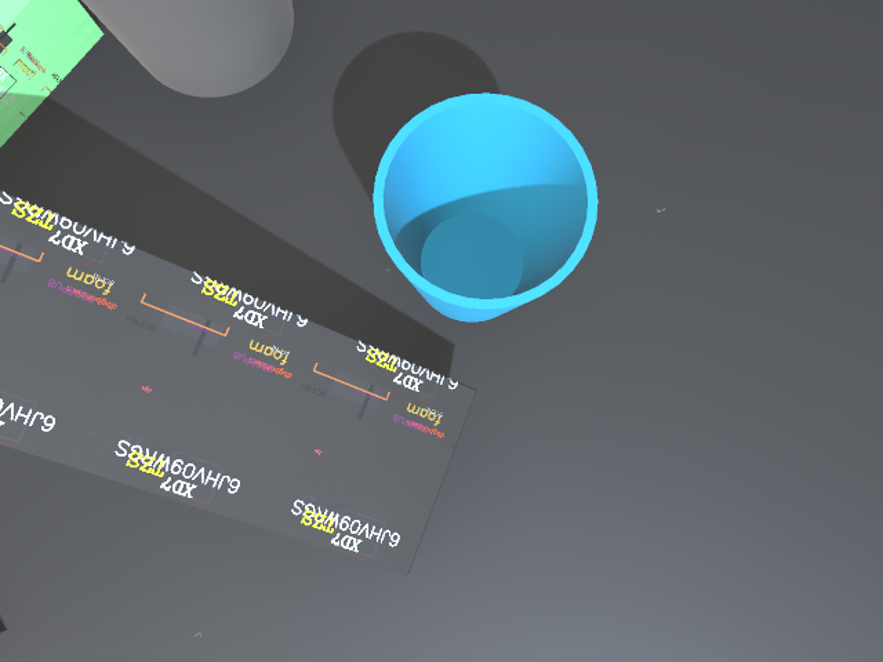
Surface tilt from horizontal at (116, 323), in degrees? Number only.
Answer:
21
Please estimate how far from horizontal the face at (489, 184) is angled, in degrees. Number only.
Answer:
83
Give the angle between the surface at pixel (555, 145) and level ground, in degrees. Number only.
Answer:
83
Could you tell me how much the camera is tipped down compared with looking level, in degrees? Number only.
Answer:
81
